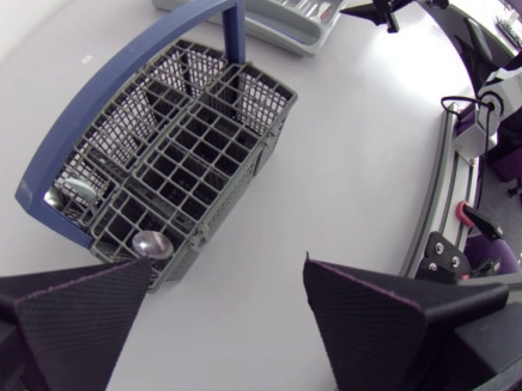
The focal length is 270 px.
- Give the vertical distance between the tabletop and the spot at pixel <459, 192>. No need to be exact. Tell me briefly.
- Its height is 4 cm.
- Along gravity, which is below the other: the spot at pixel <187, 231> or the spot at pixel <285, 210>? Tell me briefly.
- The spot at pixel <285, 210> is lower.
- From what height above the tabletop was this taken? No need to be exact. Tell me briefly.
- It's 32 cm up.
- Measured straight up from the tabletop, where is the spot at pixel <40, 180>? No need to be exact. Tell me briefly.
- Its height is 21 cm.
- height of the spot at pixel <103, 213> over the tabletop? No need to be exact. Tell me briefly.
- It's 12 cm up.
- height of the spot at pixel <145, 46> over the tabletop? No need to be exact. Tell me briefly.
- Its height is 22 cm.
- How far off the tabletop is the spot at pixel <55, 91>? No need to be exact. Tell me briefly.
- It's 0 cm up.
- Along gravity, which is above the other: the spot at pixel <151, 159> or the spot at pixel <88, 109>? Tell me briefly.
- The spot at pixel <88, 109> is higher.
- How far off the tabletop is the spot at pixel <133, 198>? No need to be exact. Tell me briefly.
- It's 12 cm up.
